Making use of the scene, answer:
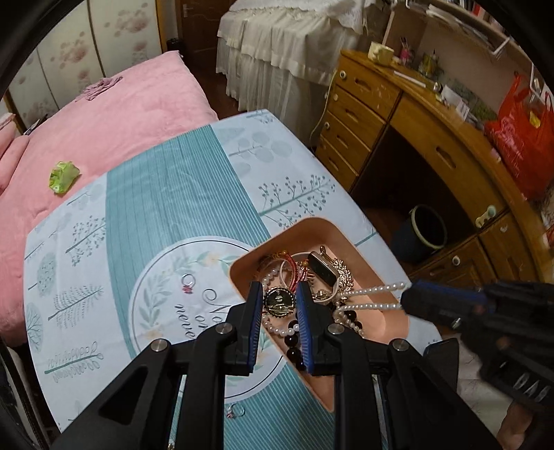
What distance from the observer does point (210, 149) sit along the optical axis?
342 mm

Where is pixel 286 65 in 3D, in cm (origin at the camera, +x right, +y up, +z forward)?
(5.5, 83.6, 81.0)

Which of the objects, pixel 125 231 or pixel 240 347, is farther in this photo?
pixel 125 231

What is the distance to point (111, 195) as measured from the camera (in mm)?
289

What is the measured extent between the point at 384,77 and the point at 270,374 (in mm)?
863

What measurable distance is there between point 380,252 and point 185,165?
1.091ft

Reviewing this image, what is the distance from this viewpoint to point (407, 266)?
97.3cm

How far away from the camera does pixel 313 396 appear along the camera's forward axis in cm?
18.6

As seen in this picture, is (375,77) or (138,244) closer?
(138,244)

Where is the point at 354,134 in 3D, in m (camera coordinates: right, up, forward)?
(0.345, 0.443, 0.818)

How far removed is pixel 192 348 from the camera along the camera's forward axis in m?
0.071

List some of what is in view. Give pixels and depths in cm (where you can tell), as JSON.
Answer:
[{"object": "peach tray", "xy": [369, 271], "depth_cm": 21.9}, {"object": "round dark medallion", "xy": [279, 300], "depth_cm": 12.3}, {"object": "pearl necklace", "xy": [374, 307]}, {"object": "tablecloth", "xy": [173, 208], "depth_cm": 28.3}, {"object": "wooden desk", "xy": [433, 138], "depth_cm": 48.7}, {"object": "green wad", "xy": [62, 177]}]

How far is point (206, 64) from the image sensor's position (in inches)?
81.60

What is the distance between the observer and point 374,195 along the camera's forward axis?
43.42 inches

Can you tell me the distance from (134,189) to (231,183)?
0.171 metres

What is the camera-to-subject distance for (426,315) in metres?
0.085

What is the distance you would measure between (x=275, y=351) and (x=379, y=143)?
826 mm

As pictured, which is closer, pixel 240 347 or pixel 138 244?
pixel 240 347
